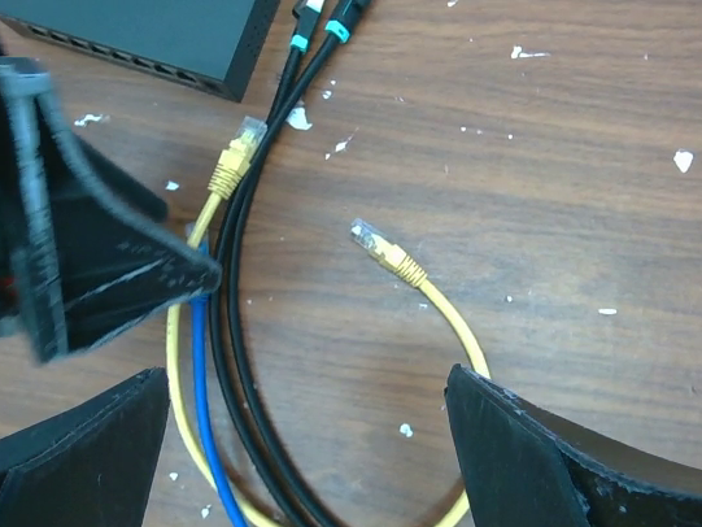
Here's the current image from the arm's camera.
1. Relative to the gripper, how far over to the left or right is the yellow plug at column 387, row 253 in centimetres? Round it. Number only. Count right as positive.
4
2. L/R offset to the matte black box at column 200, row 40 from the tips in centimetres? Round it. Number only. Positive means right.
-6
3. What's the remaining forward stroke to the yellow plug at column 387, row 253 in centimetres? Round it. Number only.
10
